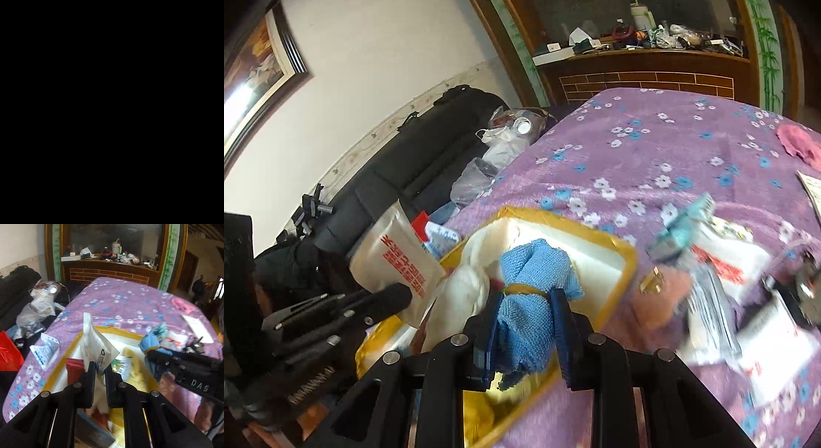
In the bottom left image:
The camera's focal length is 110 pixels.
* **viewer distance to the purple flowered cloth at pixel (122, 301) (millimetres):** 455
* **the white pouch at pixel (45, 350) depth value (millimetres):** 189
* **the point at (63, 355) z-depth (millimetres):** 193
